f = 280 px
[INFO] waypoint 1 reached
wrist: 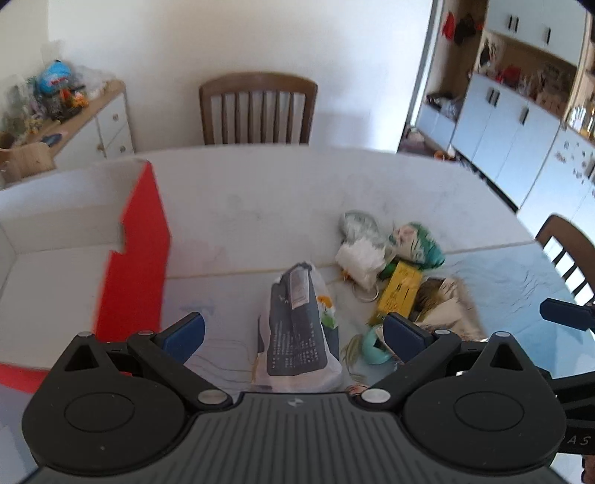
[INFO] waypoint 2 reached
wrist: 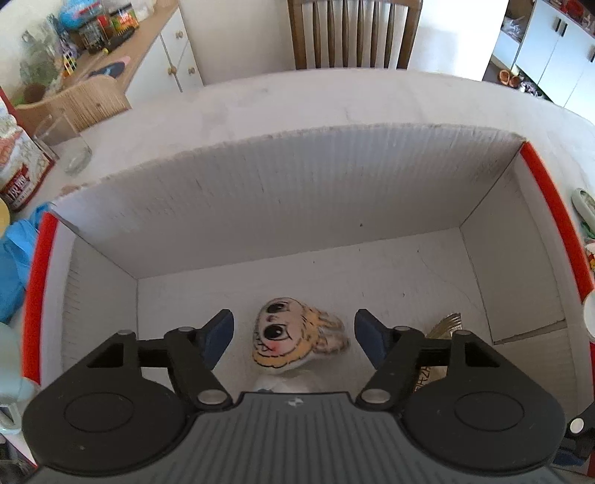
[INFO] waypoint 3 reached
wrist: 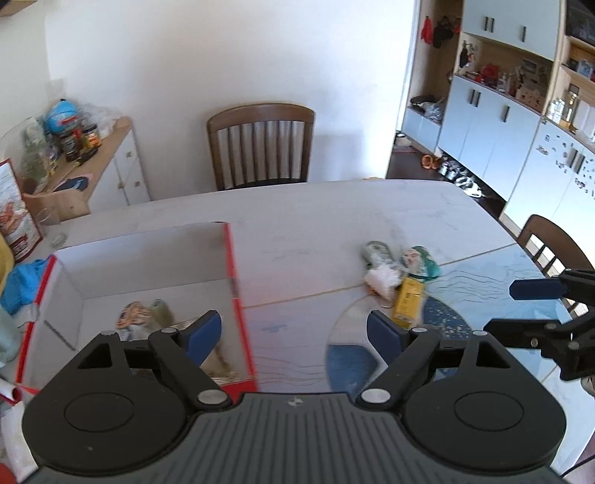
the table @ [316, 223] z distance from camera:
531 mm
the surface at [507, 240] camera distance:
532 mm
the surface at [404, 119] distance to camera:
2819 mm
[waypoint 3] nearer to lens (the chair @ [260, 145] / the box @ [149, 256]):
the box
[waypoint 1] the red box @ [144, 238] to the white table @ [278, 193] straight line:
222 mm
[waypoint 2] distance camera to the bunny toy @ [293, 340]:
148 mm
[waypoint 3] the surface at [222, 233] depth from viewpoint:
359 mm
